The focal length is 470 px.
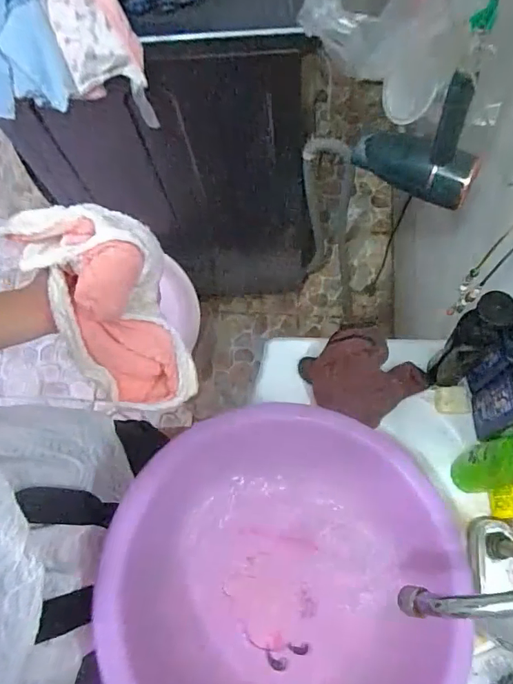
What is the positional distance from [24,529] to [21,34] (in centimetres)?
74.0

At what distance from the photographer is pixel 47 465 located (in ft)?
1.457

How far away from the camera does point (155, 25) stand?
78.3cm

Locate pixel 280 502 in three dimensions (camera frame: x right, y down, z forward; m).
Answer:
(0.031, 0.197, 0.542)

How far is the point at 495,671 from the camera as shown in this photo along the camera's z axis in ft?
1.593

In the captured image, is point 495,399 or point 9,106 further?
point 9,106

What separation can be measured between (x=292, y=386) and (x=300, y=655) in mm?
326

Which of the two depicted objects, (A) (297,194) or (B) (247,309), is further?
(B) (247,309)

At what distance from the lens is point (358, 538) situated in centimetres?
52.8

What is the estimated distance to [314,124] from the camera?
91.5cm

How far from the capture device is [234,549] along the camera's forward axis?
504 mm

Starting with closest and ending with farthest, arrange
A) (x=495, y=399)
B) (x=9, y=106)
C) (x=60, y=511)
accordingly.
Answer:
1. (x=60, y=511)
2. (x=495, y=399)
3. (x=9, y=106)

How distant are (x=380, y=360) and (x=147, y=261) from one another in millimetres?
317

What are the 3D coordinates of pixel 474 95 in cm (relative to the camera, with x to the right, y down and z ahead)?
(27.5, -29.8, 60.8)

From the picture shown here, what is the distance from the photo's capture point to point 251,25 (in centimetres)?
76.5

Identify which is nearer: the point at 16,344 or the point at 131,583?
the point at 131,583

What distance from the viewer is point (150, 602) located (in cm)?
43.5

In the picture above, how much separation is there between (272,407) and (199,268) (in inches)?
37.44

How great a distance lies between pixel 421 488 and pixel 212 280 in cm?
104.8

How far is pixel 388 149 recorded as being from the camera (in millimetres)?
703

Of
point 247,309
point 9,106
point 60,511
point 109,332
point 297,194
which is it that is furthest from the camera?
point 247,309

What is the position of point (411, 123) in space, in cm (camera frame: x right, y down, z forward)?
(21.3, -28.4, 65.9)

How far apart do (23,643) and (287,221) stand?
100.8cm
